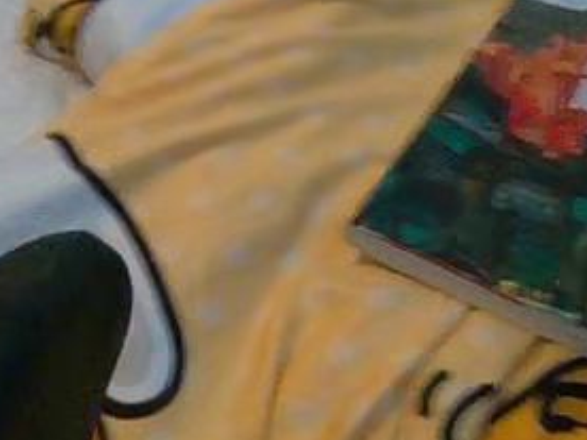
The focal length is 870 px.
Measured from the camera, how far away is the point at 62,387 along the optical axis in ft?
0.27

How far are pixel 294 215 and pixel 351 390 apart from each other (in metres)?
0.08

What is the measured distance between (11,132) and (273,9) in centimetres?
16.9

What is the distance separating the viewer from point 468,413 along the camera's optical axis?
0.970ft

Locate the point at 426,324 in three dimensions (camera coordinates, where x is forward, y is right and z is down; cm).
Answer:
(31.5, 4.8, 3.8)

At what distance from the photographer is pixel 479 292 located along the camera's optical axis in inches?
12.44

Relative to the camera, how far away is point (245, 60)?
407 millimetres

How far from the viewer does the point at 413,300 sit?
0.32 meters

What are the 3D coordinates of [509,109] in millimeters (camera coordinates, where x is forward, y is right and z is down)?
(387, 97, -49)

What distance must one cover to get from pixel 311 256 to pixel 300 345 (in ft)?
0.13

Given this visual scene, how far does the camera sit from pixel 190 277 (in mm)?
346

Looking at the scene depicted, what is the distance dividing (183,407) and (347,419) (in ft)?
0.20

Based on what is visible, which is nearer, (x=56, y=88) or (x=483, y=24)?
(x=483, y=24)

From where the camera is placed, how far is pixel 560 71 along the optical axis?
40.8cm

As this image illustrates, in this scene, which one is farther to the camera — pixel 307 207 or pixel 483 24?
pixel 483 24

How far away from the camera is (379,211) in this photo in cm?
34.3

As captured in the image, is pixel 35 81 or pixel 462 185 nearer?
pixel 462 185

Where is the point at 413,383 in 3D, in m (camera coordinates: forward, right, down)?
(0.303, 0.042, 0.058)

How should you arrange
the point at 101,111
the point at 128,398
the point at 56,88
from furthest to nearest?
the point at 56,88, the point at 101,111, the point at 128,398

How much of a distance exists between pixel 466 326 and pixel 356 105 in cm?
12.7

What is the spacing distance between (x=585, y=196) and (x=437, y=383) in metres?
0.11

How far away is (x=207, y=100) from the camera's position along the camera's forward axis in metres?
0.40

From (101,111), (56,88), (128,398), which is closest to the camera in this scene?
(128,398)
